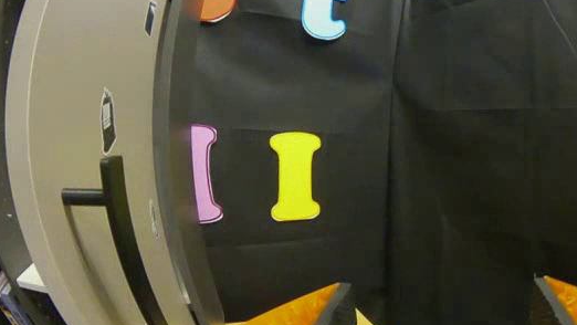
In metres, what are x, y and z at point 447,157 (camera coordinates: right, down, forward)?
(0.397, -0.011, 0.825)

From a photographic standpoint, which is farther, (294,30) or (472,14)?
(294,30)

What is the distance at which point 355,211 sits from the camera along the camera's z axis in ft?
3.50

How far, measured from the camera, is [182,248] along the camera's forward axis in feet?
1.46

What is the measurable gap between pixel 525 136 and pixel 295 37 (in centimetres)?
67.3

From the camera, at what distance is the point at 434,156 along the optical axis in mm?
870

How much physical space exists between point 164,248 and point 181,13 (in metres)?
0.32

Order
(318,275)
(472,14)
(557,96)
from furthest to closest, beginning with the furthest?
1. (318,275)
2. (472,14)
3. (557,96)

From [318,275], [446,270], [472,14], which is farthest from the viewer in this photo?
[318,275]

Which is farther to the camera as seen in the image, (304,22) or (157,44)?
(304,22)

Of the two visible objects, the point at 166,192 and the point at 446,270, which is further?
the point at 446,270

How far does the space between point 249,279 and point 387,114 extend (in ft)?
2.32

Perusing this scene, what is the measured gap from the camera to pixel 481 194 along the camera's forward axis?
28.28 inches

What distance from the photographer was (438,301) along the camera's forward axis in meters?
0.89

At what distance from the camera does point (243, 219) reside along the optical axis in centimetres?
98.4

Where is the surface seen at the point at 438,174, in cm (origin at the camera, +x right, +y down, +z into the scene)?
(38.6, 3.9, 85.8)

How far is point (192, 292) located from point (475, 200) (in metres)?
0.65

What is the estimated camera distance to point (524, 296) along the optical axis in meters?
0.60

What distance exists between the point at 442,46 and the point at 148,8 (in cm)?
76.2

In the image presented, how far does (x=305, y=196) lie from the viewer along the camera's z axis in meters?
1.02

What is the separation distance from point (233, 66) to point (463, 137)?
2.056 ft

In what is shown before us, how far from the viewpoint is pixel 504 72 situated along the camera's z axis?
0.63m

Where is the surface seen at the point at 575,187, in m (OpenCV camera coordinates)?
(0.506, 0.068, 0.483)
